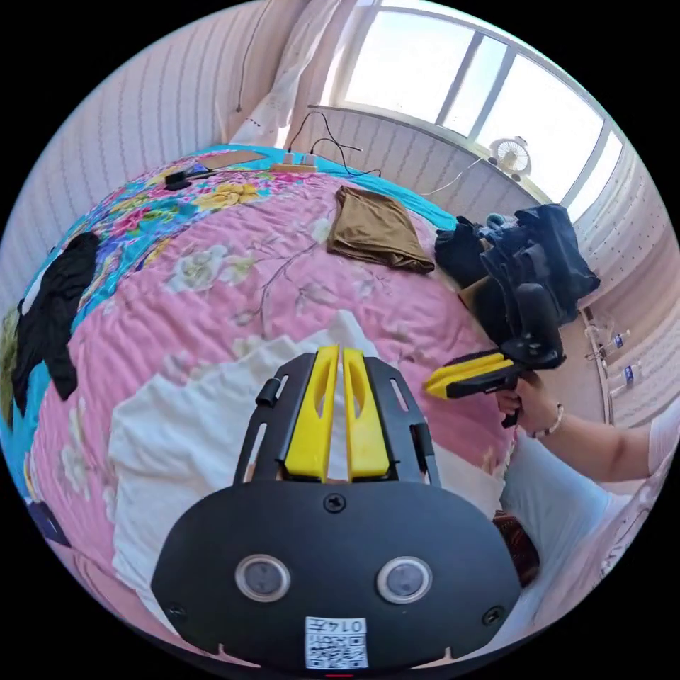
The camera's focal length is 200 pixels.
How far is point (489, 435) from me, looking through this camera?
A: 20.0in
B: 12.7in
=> B
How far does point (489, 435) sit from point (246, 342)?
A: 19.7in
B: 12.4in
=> A
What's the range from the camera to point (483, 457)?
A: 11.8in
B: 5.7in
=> A
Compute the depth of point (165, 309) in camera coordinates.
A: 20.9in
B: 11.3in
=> B
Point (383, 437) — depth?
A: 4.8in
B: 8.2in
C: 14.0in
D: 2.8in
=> D
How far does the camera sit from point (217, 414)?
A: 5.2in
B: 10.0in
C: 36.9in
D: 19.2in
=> B
